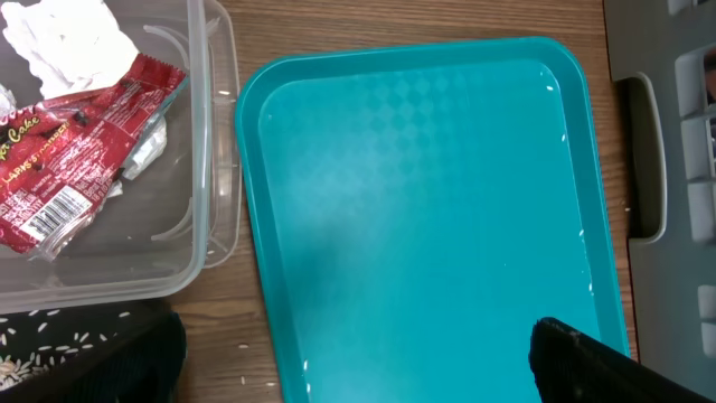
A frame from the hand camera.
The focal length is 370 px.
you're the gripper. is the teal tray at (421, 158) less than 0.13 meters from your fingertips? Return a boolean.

False

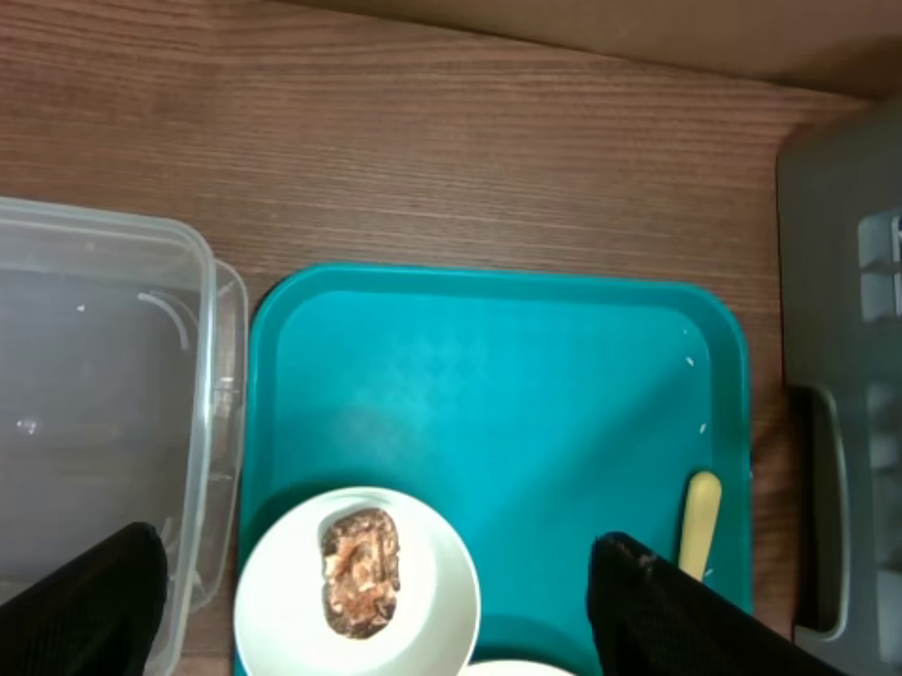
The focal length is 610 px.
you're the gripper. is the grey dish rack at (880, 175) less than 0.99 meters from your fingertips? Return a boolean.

True

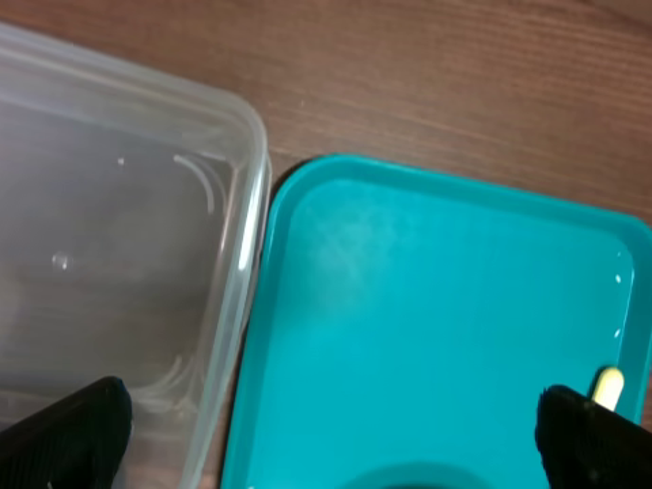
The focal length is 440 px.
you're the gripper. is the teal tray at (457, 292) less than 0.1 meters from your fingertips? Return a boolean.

False

